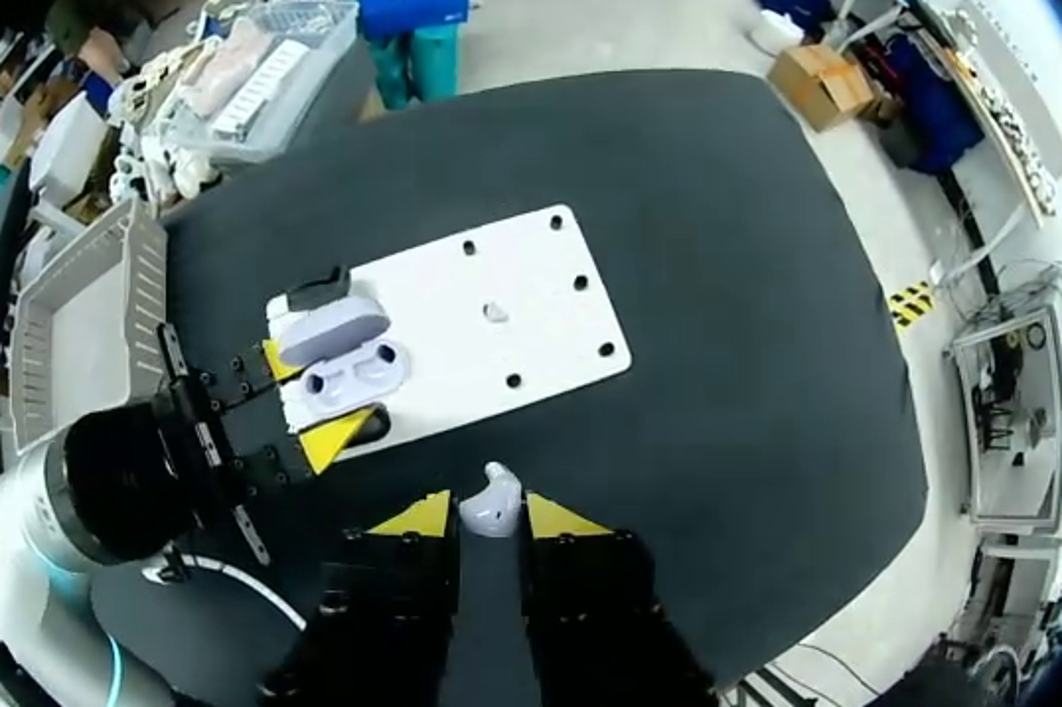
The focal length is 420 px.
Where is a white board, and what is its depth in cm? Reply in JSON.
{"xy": [502, 311], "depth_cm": 31.7}
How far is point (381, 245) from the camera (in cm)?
37.3
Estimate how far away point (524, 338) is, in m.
0.340
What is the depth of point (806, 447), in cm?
31.6
